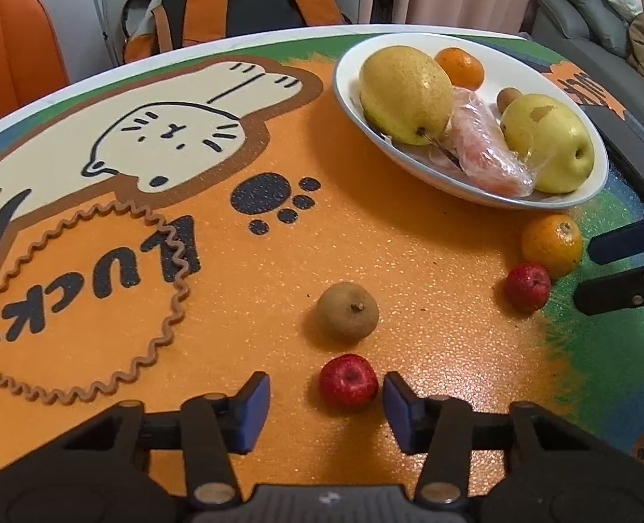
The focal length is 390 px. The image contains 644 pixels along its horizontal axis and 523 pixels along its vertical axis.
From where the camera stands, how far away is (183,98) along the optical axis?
0.289m

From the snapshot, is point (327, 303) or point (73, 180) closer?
point (327, 303)

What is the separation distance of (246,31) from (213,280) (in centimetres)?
48.1

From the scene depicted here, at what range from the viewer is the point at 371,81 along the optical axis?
0.715 ft

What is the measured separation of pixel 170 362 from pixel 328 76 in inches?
10.36

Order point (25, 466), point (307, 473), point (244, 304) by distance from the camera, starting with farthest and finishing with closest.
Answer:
point (244, 304)
point (307, 473)
point (25, 466)

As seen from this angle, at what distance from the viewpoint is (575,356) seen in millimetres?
179

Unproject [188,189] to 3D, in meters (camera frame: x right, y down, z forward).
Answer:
(-0.084, -0.046, 0.231)

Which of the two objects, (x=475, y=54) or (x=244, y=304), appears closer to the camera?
(x=244, y=304)

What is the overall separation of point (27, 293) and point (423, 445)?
23.2 cm

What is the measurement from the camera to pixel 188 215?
0.722 ft

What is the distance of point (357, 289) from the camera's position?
0.170 meters

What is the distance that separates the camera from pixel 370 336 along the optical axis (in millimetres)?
183

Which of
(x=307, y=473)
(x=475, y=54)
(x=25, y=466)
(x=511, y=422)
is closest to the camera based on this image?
(x=25, y=466)

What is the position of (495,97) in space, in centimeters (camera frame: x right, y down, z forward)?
(15.0, -14.6, 29.2)

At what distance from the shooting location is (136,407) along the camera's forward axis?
0.091m

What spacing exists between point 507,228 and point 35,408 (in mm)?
295

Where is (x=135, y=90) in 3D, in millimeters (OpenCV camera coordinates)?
(-171, -160, 302)

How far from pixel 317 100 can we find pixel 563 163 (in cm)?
18.7

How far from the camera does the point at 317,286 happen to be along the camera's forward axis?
19.7 centimetres

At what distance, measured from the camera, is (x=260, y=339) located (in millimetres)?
180

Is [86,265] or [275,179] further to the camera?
[275,179]

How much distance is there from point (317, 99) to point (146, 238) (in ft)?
0.560
